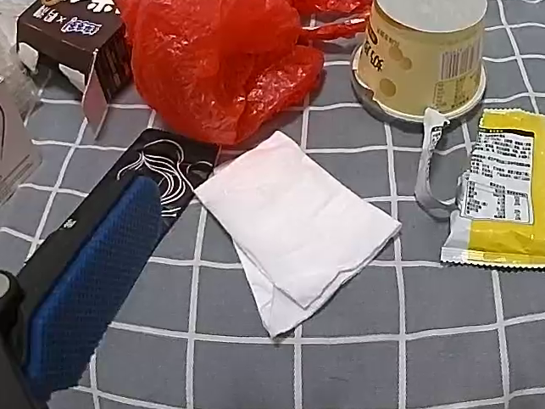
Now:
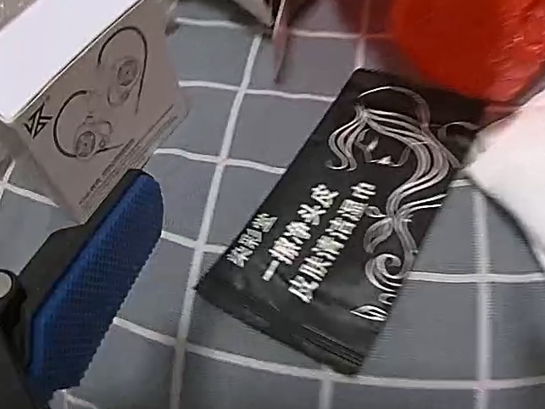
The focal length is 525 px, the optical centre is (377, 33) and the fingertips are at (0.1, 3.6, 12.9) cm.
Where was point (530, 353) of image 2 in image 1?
[223, 316]
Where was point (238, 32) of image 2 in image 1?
[78, 107]
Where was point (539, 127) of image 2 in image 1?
[253, 164]
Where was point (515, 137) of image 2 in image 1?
[233, 171]
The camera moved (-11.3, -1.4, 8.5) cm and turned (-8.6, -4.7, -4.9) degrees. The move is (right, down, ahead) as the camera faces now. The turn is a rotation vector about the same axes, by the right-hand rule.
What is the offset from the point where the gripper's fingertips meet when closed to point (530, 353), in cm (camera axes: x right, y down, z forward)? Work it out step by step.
Match in image 1: (223, 316)
Lens distortion: too large to triangulate
Estimated depth ≈ 14.6 cm
Right of the camera ≈ 5.1 cm
Down from the camera ≈ 10.7 cm
Offset = (right, down, depth) - fingertips = (5.1, 10.7, 14.6) - (0.1, 3.6, 12.9) = (5.0, 7.1, 1.7) cm
Is that point where the fingertips would close? no
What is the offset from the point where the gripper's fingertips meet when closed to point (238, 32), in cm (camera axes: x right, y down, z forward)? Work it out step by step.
Match in image 1: (78, 107)
Lens distortion: too large to triangulate
Estimated depth ≈ 24.6 cm
Right of the camera ≈ -6.7 cm
Down from the camera ≈ -0.1 cm
Offset = (right, down, depth) - fingertips = (-6.7, -0.1, 24.6) - (0.1, 3.6, 12.9) = (-6.8, -3.7, 11.7) cm
Is that point where the fingertips would close? no
